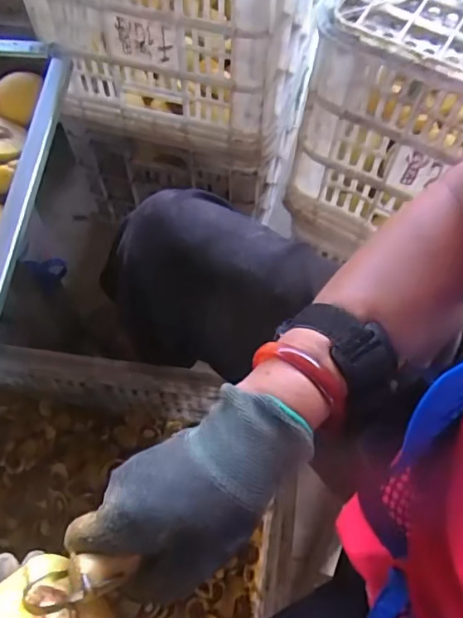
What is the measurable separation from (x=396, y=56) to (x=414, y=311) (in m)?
0.283

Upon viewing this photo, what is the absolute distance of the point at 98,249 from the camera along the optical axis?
3.441ft

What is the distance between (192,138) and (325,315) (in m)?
0.523

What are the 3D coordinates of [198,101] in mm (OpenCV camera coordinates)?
(-49, -279, 732)

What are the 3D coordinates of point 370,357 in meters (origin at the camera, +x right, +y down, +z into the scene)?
(0.078, 0.029, 0.306)

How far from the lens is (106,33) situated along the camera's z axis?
2.195ft

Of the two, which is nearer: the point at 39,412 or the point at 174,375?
the point at 174,375

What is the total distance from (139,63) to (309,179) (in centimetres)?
26.8

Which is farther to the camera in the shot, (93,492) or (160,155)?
(160,155)

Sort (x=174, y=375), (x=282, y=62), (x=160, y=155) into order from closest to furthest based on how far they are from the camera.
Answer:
(x=174, y=375)
(x=282, y=62)
(x=160, y=155)

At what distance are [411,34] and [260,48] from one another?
0.600 ft

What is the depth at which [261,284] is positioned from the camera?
45.6 cm

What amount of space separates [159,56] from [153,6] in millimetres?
65

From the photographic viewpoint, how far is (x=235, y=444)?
0.278 metres

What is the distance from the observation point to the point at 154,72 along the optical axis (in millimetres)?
700

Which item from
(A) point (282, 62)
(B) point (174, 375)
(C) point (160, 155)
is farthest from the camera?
(C) point (160, 155)

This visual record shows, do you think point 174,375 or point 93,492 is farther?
point 93,492

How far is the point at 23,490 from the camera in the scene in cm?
71.5

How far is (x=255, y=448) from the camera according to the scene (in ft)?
0.909

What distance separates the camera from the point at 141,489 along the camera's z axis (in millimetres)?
267

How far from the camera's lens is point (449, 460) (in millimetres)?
305

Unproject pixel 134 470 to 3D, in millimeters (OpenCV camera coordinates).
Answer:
(-54, 88, 279)

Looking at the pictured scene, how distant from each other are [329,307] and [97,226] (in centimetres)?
80.0
